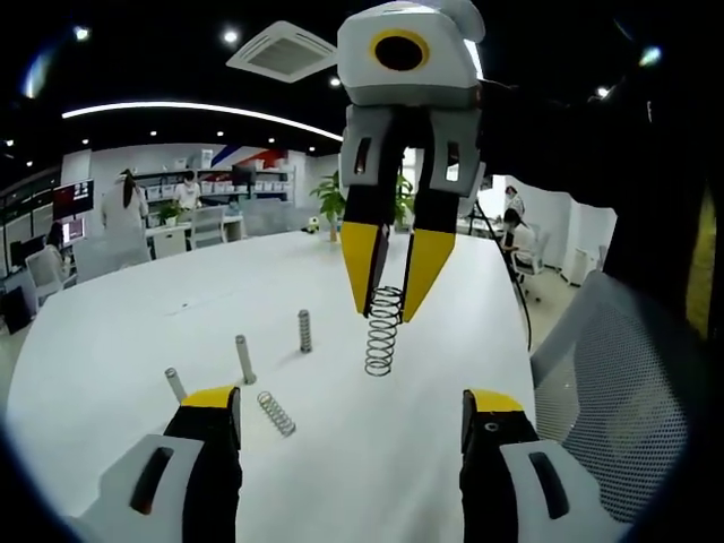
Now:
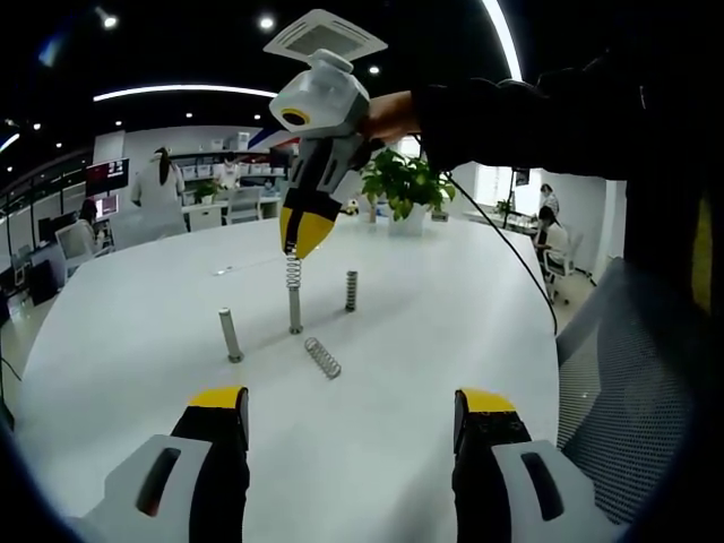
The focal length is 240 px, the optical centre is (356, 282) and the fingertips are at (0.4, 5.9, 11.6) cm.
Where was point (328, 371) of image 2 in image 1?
[283, 427]
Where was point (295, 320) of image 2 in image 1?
[247, 371]
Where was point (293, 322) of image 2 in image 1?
[245, 373]
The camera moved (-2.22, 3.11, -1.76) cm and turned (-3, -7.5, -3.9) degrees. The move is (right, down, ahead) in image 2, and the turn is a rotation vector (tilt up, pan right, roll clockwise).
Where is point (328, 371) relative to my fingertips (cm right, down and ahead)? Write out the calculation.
Match in image 1: (283, 427)
Lens distortion: too large to triangulate
Depth by eye: about 21.5 cm
Right of the camera: about -2.7 cm
Down from the camera: about 8.4 cm
From the fingertips = (right, down, depth) - fingertips = (-2.7, 8.4, 21.5) - (0.4, 5.9, 11.6) = (-3.1, 2.5, 9.9) cm
Would the fingertips close on that exact spot? no
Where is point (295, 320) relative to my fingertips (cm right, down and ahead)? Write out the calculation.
Match in image 1: (247, 371)
Lens distortion: too large to triangulate
Depth by eye: about 26.6 cm
Right of the camera: about -7.0 cm
Down from the camera: about 4.4 cm
From the fingertips = (right, down, depth) - fingertips = (-7.0, 4.4, 26.6) - (0.4, 5.9, 11.6) = (-7.4, -1.5, 15.0) cm
Would the fingertips close on that exact spot? no
